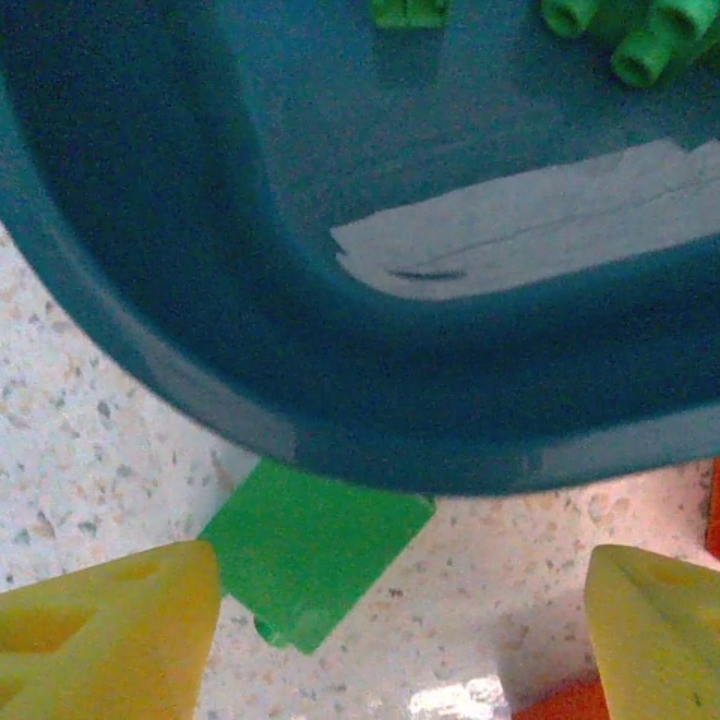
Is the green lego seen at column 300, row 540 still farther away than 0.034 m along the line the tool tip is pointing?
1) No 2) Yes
1)
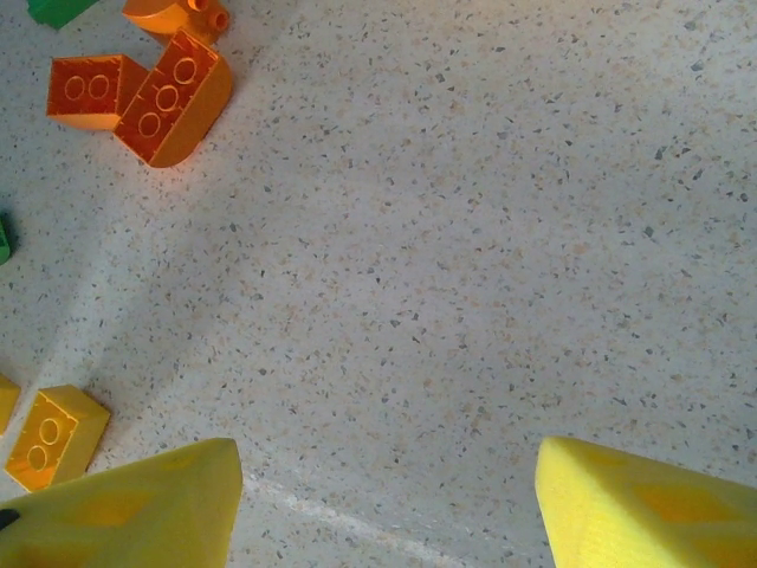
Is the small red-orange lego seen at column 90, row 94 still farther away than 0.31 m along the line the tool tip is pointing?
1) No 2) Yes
1)
